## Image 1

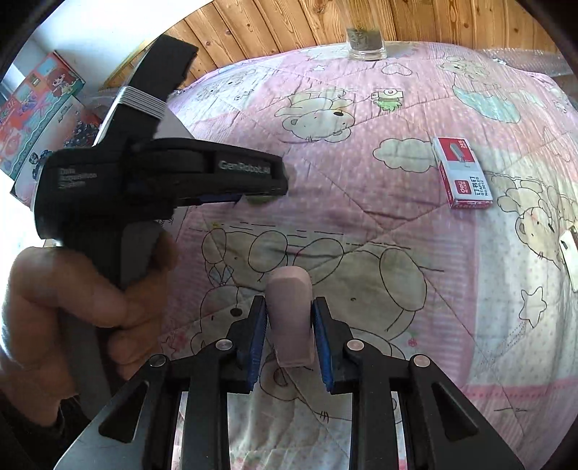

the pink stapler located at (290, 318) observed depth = 11.1 cm
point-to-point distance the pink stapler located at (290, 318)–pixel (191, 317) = 11.5 cm
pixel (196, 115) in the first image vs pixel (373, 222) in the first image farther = Pixel (196, 115) in the first image
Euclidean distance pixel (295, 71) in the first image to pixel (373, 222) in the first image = 32.0 cm
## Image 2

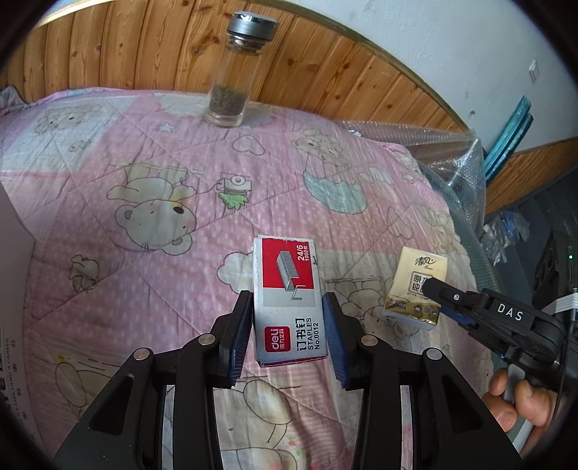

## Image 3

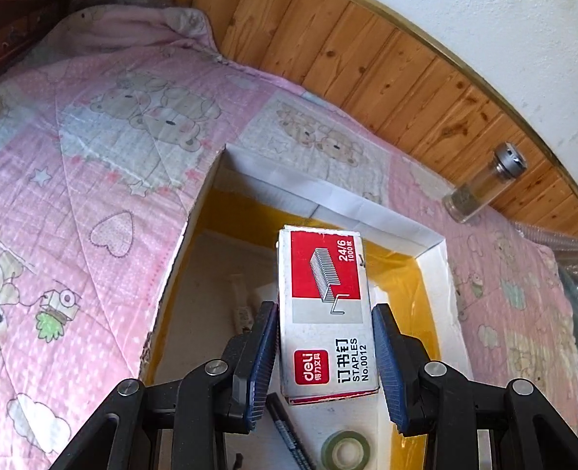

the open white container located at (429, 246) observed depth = 27.0 cm
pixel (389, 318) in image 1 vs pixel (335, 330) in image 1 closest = Pixel (335, 330) in image 1
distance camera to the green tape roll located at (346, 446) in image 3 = 23.0 cm
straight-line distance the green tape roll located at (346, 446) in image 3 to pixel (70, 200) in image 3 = 36.7 cm
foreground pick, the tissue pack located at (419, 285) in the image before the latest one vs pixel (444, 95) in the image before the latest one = The tissue pack located at (419, 285) in the image before the latest one
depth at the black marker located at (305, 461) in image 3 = 20.2 cm
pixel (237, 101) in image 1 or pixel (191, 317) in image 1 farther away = Pixel (237, 101) in image 1
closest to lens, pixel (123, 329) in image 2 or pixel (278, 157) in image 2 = Pixel (123, 329) in image 2
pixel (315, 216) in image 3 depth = 25.7 cm
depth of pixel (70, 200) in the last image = 25.3 cm
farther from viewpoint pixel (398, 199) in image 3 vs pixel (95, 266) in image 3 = Pixel (398, 199) in image 3
